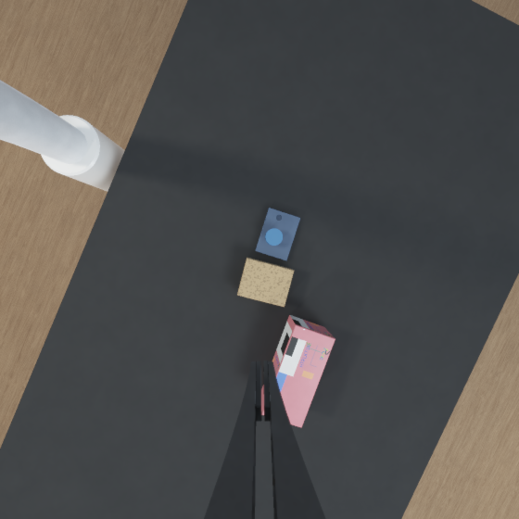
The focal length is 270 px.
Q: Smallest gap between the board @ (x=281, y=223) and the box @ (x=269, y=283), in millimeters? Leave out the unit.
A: 11
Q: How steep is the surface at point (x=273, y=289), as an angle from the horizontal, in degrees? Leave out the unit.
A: 0
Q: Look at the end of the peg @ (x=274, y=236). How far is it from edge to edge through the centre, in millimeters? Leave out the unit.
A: 27
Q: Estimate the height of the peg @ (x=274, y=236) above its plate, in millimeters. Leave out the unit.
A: 16
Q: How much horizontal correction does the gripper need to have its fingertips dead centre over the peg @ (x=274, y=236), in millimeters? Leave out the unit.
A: 77
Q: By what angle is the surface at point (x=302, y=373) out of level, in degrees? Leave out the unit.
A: 0
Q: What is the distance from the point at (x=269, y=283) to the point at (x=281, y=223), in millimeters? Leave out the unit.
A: 98
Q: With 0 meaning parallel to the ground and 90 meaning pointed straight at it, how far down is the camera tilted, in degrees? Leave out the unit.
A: 86
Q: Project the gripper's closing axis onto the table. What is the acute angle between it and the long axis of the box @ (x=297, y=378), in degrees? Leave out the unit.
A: 69
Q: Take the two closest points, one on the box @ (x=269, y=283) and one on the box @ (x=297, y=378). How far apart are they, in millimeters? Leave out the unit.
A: 24
